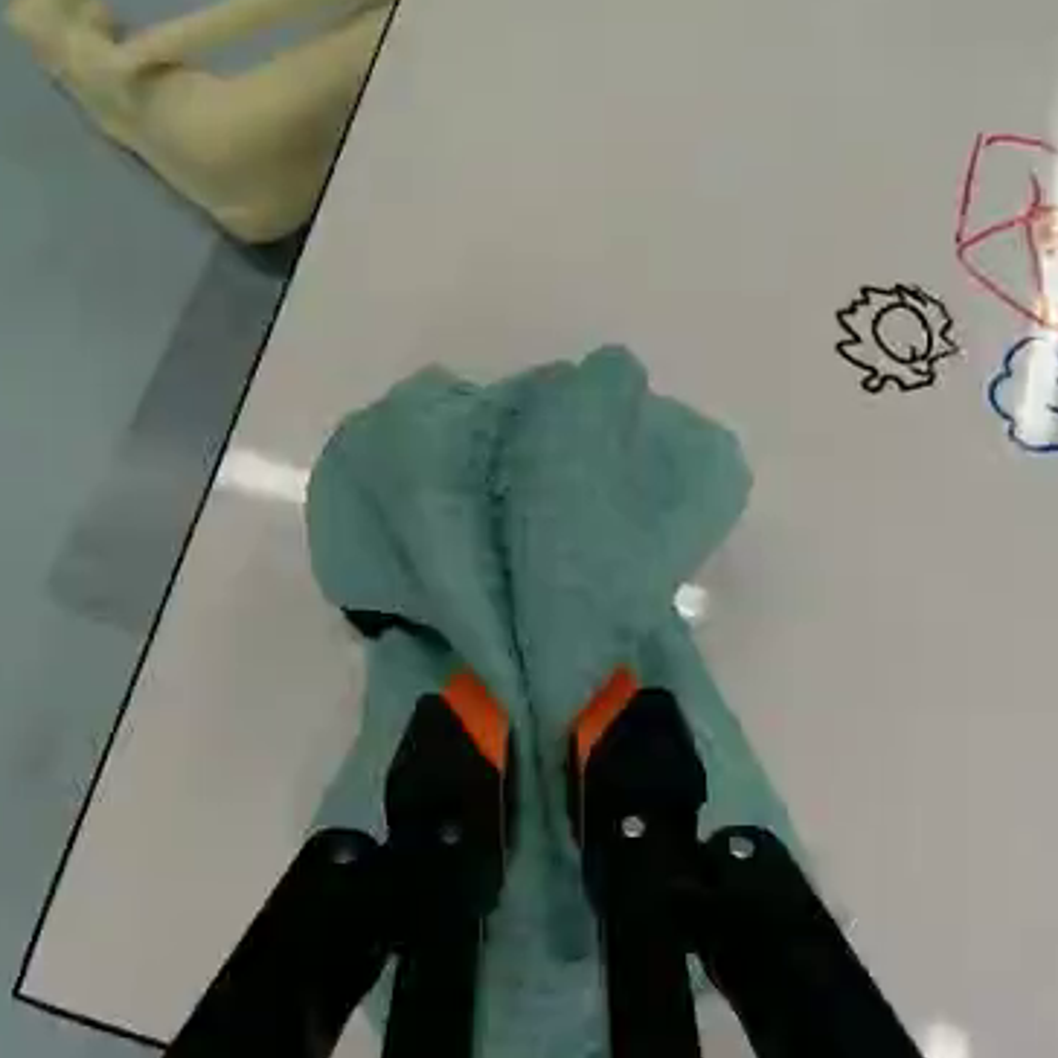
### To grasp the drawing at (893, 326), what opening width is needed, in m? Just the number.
0.045

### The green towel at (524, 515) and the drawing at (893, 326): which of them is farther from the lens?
drawing

